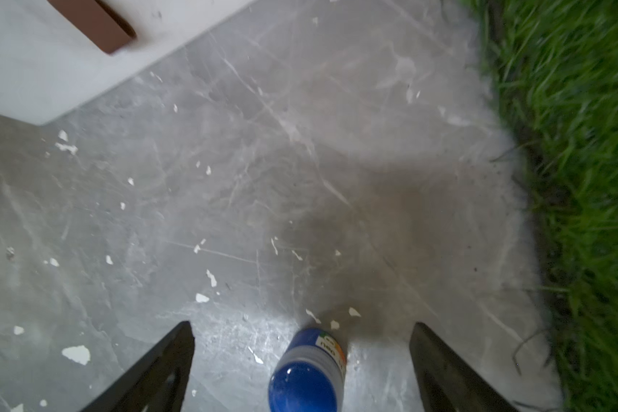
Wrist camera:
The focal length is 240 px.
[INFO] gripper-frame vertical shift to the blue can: down: 3 cm
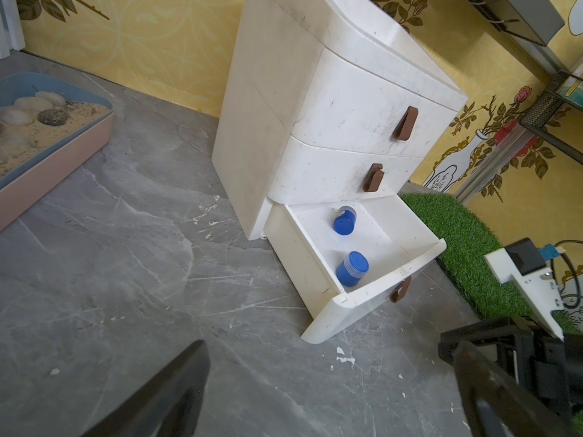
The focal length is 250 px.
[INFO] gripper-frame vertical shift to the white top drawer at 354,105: up: 7 cm
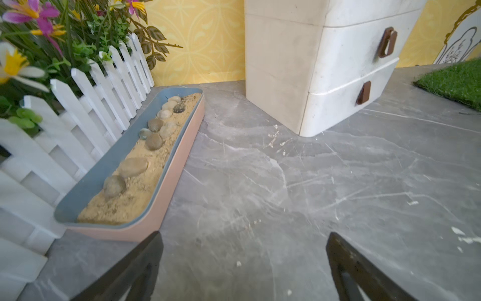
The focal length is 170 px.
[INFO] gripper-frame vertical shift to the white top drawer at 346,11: up: 13 cm
